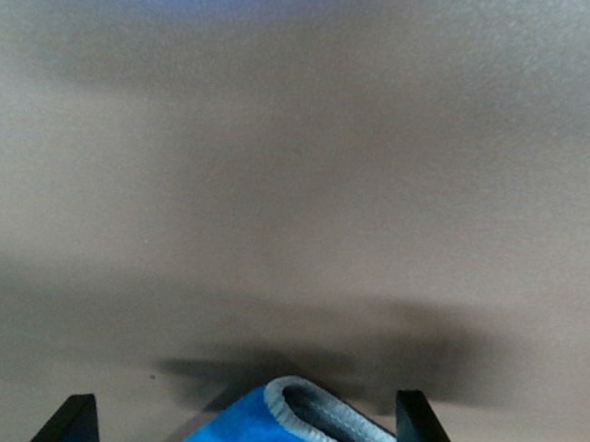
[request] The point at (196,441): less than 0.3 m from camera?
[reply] Yes.
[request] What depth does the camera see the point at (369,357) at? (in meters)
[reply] Maybe 0.151 m.
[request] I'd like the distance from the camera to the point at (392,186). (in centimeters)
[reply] Somewhere near 12.5 cm.
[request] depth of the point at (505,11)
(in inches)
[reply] I'd estimate 4.1 in.
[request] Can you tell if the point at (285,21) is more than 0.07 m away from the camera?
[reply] Yes.
